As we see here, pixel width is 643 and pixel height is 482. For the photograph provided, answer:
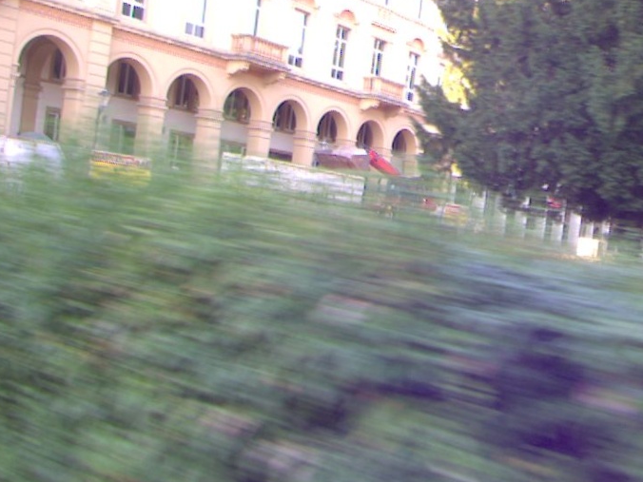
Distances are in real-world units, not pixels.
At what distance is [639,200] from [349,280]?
57.5 ft

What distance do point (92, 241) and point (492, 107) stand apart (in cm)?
1641

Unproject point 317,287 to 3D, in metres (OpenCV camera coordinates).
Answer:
(0.00, 0.11, 2.38)

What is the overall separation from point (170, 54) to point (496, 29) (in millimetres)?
25755

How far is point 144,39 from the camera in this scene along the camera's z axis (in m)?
41.2

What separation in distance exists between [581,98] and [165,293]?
17219mm

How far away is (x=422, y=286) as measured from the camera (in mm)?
2354

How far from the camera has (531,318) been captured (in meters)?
2.14

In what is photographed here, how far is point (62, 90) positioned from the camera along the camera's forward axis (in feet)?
130

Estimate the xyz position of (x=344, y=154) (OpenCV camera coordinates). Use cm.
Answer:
(123, -394, 4486)

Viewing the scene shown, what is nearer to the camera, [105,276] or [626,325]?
[626,325]

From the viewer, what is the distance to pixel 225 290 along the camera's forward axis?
8.71 feet

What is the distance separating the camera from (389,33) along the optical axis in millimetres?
53148

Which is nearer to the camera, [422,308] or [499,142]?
[422,308]

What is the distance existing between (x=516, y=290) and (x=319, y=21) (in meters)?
47.6

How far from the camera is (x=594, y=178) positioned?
18663mm

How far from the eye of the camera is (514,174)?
1924cm

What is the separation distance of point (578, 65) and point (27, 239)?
17.7 m

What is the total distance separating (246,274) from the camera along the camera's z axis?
8.66ft

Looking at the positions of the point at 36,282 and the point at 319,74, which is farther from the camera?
the point at 319,74

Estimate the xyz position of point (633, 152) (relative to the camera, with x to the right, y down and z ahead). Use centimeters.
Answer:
(614, -169, 1781)

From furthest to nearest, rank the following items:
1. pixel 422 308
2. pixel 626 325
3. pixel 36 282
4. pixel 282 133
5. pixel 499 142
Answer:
pixel 282 133 > pixel 499 142 > pixel 36 282 > pixel 422 308 > pixel 626 325

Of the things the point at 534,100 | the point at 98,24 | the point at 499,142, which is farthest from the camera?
the point at 98,24
